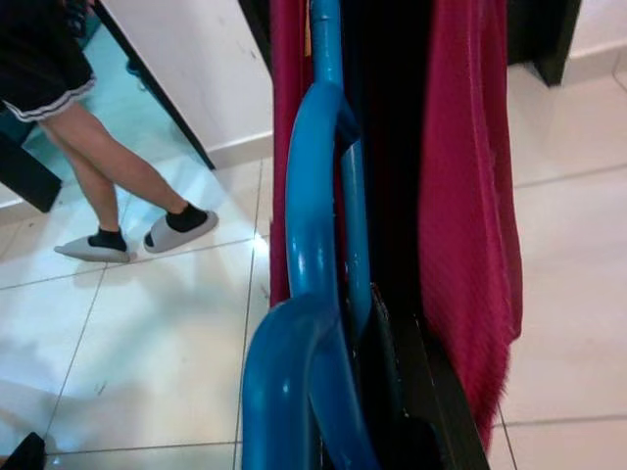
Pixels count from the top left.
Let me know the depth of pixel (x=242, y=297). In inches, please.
I'd say 41.3 inches.

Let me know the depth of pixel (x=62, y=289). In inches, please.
I'd say 51.0 inches.

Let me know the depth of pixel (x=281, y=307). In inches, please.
I'd say 2.5 inches.

